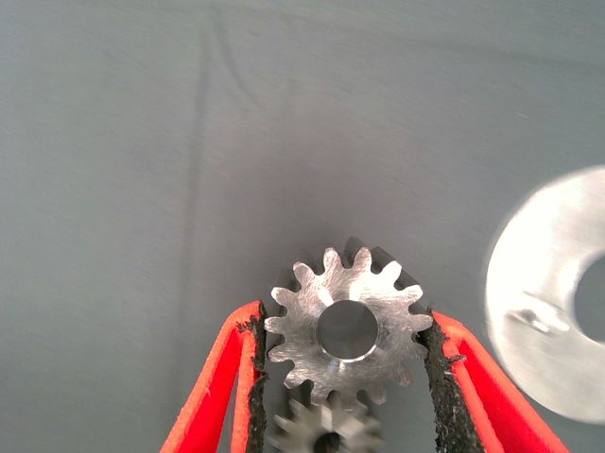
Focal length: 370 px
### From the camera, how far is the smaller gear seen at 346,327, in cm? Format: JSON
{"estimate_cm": 8.9}

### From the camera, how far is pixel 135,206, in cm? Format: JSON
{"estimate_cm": 18.4}

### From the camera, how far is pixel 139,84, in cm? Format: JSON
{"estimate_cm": 17.9}

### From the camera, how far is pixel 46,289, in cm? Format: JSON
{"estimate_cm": 18.4}

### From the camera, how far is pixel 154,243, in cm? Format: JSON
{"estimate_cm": 18.6}

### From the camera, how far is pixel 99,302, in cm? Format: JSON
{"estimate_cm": 18.6}

